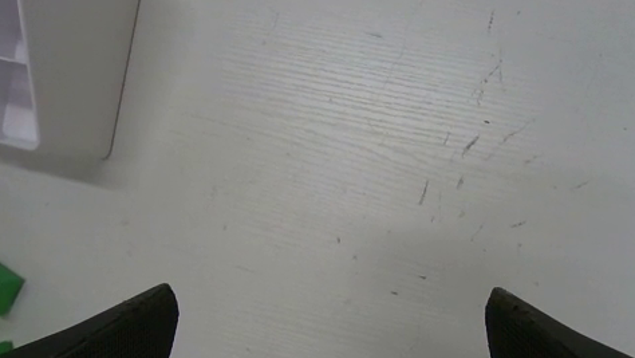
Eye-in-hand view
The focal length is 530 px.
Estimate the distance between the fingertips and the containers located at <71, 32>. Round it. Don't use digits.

twenty-seven centimetres

